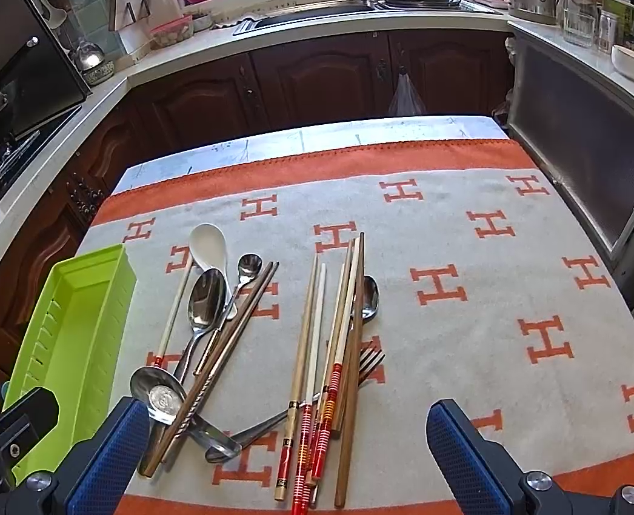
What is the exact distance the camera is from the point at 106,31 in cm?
89.0

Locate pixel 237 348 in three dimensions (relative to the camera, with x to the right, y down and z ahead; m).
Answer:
(-0.071, 0.081, 0.322)

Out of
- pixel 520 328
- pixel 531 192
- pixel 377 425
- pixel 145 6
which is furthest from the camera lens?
pixel 145 6

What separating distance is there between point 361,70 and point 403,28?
0.176 metres

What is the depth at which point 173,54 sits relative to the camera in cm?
92.7

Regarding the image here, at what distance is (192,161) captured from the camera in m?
0.595

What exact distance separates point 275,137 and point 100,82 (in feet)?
2.518

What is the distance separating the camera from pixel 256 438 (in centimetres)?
25.9

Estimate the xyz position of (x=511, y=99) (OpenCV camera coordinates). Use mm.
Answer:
(584, -491, 937)

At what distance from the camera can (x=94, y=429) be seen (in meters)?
0.258

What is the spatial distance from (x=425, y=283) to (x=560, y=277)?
0.492ft

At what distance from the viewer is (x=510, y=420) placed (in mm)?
239

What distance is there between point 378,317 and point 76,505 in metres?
0.290

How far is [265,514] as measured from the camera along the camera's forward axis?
0.217 metres

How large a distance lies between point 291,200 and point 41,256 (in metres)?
0.468

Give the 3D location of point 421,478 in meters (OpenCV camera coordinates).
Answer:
(0.078, 0.153, 0.222)

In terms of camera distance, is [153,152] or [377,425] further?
[153,152]

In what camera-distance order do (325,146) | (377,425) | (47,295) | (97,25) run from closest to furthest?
(377,425), (47,295), (325,146), (97,25)

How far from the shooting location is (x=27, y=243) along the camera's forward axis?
49.5 centimetres

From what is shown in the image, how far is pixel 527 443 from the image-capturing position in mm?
223

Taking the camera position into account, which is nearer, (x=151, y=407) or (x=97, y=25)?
(x=151, y=407)

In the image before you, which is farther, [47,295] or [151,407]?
[47,295]

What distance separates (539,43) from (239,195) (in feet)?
2.736
